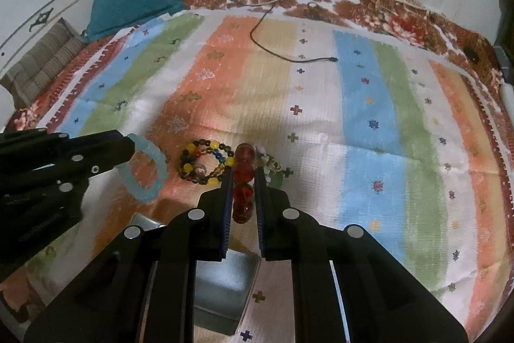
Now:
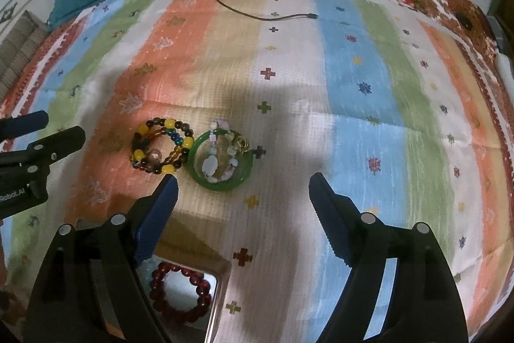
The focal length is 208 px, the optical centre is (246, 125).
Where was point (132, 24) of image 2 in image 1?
[174, 52]
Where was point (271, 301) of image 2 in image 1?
[291, 293]
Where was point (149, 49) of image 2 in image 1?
[192, 79]
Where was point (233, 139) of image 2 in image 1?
[267, 161]
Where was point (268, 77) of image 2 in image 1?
[296, 113]
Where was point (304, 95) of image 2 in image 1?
[325, 129]
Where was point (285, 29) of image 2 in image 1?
[310, 71]
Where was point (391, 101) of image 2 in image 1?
[396, 135]
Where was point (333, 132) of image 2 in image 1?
[346, 159]
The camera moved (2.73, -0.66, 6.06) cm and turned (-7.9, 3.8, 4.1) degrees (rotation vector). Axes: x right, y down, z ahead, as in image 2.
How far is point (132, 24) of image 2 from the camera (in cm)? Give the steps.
In image 1: (174, 52)
Lens distortion: too large to triangulate
Estimated depth ≈ 36.5 cm
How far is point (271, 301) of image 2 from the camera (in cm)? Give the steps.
In image 1: (291, 293)
Lens distortion: too large to triangulate
Estimated depth ≈ 14.5 cm
